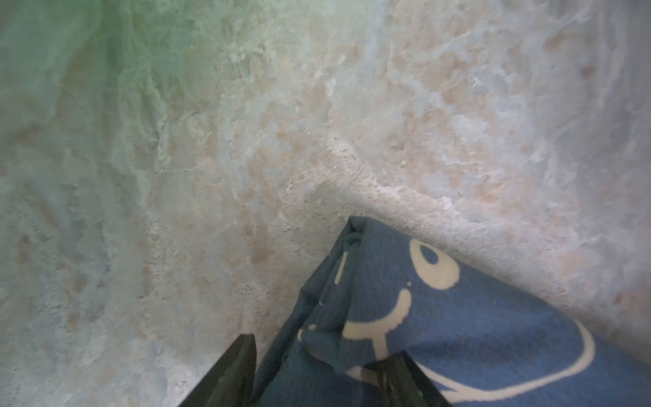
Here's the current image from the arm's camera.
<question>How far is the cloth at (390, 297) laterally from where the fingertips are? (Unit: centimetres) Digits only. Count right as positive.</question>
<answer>+2</answer>
